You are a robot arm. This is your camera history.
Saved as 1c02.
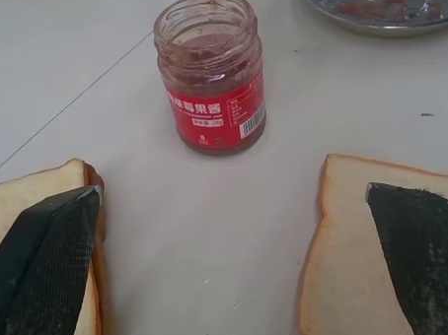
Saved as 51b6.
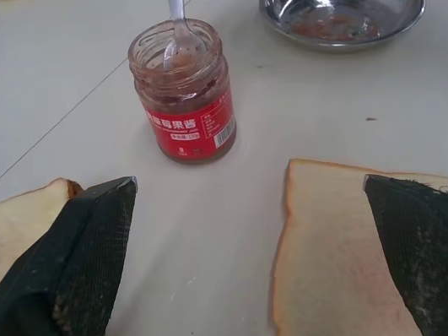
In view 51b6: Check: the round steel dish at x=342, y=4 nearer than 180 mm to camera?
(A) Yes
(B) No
B
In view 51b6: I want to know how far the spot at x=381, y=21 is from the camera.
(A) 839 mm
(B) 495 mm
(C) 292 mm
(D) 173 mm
C
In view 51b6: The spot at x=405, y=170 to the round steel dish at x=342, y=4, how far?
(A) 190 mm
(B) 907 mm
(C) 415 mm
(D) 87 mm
A
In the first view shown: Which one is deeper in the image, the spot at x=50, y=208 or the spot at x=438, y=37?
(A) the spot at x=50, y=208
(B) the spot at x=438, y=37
B
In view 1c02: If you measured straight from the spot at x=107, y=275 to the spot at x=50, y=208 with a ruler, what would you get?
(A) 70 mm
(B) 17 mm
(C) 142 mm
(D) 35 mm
C
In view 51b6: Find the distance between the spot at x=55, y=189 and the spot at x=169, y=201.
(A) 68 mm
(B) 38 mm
A
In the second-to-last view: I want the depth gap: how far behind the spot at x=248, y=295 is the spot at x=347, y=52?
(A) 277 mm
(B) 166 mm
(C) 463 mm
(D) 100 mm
D
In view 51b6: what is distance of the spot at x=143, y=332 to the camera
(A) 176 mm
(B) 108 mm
A
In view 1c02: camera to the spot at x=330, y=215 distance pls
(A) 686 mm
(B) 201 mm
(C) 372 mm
B
